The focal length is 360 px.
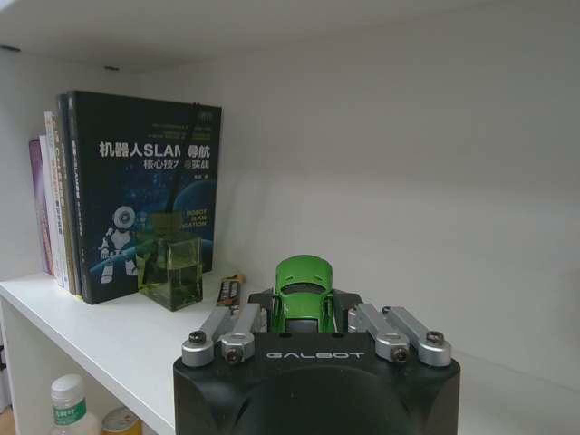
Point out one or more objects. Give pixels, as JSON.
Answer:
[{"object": "green glass diffuser bottle", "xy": [172, 267]}, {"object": "green toy car", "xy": [303, 288]}]

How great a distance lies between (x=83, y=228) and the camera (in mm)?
446

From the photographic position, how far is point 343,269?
1.471 feet
